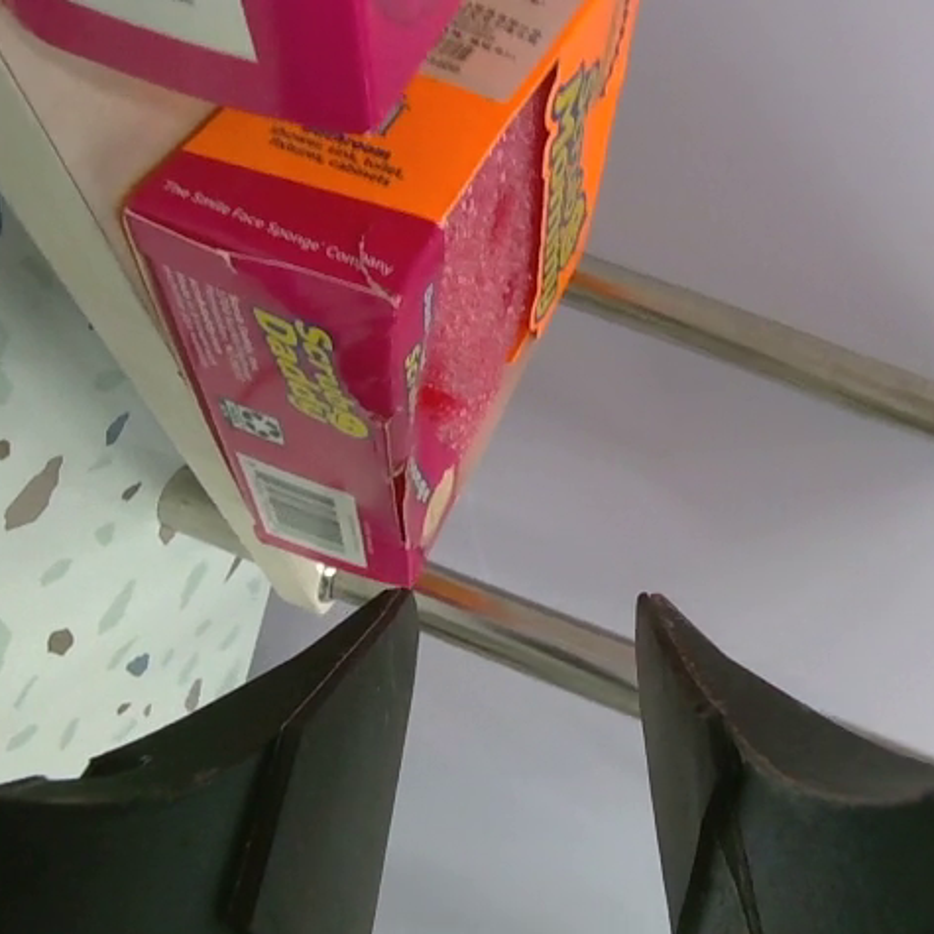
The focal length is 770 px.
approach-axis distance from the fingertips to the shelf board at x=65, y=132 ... 0.014 m
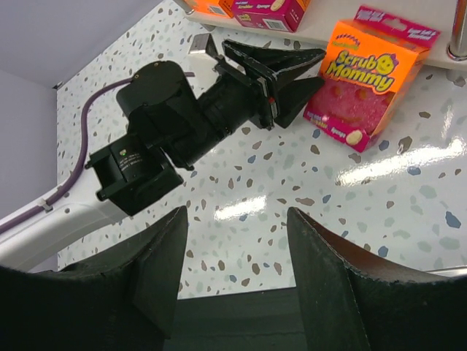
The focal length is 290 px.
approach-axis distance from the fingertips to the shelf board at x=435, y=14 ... 0.274 m
